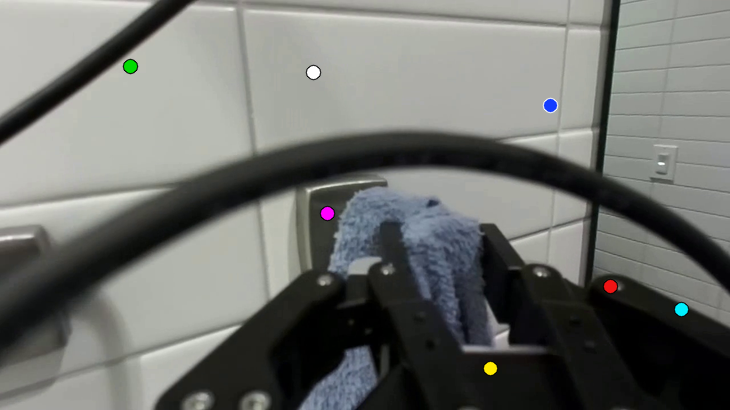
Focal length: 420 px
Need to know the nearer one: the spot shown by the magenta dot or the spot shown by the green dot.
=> The spot shown by the green dot
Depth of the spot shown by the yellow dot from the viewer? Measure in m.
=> Around 0.086 meters
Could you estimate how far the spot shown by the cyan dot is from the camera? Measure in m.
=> Around 0.109 meters
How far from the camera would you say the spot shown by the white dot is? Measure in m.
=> Around 0.199 meters
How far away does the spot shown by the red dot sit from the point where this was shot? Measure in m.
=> Around 0.117 meters
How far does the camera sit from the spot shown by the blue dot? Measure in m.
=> Around 0.291 meters
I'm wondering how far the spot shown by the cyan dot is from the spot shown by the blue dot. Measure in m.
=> Around 0.212 meters
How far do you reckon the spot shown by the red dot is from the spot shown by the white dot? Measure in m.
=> Around 0.151 meters
